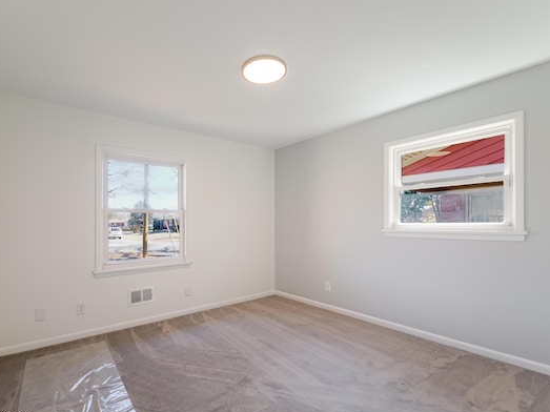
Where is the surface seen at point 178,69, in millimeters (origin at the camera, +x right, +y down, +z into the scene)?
(-825, -1146, 2390)

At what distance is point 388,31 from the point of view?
2041 millimetres

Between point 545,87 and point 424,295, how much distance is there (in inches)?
84.0

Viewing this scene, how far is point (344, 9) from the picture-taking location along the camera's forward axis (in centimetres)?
183

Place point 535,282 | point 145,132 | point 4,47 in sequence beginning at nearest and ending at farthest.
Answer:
point 4,47, point 535,282, point 145,132

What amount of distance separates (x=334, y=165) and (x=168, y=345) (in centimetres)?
304

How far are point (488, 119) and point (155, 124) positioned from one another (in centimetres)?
360

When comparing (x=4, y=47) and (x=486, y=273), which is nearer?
(x=4, y=47)

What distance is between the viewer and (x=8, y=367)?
228cm

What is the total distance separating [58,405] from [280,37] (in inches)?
118

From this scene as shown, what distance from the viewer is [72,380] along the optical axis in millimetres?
2128

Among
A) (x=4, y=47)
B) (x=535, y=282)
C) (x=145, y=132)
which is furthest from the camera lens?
(x=145, y=132)

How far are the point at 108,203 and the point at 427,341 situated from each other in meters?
3.85

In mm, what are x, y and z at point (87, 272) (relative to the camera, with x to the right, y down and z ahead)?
(-2095, 748, 3020)

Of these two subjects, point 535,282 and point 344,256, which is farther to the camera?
point 344,256

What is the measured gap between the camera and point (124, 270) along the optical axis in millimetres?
3266

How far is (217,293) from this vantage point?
416 cm

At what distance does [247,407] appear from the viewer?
1919 millimetres

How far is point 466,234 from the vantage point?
2.94 meters

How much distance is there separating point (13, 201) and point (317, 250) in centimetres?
366

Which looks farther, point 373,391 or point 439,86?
point 439,86

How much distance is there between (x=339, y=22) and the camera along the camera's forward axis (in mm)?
1937

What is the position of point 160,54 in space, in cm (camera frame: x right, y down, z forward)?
(-89, -116, 217)
